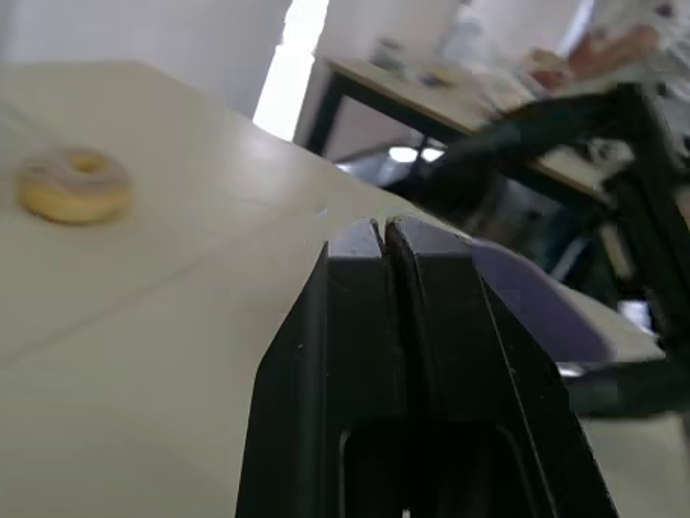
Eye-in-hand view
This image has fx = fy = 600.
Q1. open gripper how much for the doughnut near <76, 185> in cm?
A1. 8.6

